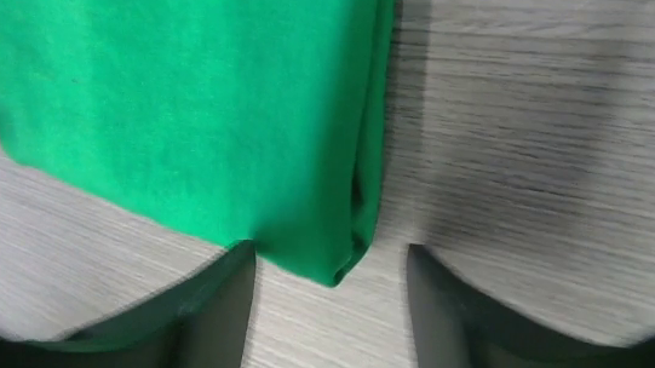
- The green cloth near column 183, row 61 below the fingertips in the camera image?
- no
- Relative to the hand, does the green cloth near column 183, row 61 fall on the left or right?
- left
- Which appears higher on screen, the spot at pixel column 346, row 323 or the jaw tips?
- the jaw tips
